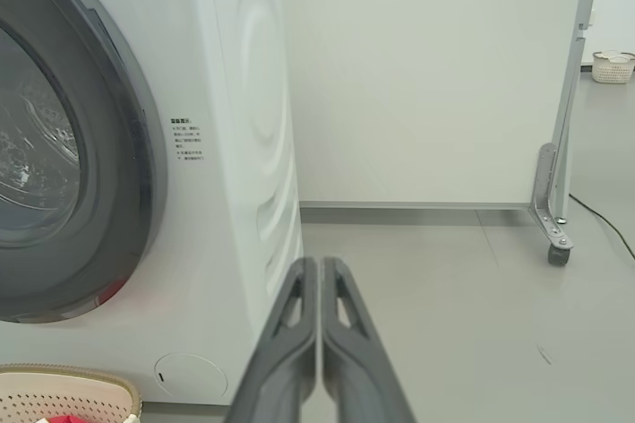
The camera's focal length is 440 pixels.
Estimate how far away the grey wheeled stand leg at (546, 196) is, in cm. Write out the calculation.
Real size ≈ 27.3 cm
Endpoints: (539, 153), (557, 265)
Size in the image = √((557 - 539)² + (265 - 153)²) = 113 px
Depth = focal length × real size / size in the image = 440 × 27.3 / 113 = 106.3 cm
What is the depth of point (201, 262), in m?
0.555
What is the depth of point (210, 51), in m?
0.436
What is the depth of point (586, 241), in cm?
108.5
